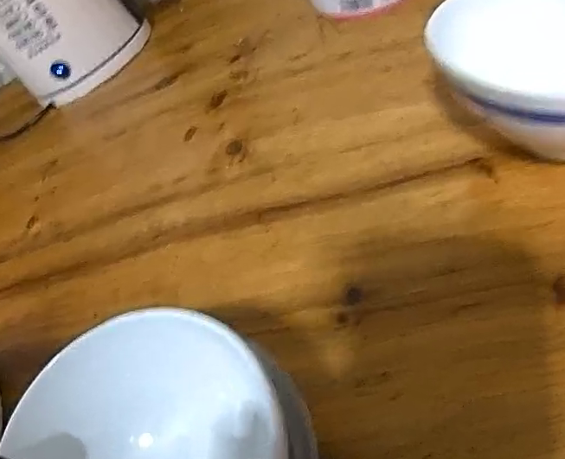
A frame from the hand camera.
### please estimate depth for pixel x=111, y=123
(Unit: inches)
16.6 in.

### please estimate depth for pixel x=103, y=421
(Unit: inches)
6.5 in.

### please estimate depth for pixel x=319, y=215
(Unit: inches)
10.4 in.

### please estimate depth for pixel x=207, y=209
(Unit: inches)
11.8 in.

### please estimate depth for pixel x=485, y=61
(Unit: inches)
9.2 in.

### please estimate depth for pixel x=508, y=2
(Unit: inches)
9.2 in.

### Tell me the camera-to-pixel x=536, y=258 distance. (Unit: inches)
8.0 in.

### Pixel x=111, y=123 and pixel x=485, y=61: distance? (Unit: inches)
11.9 in.

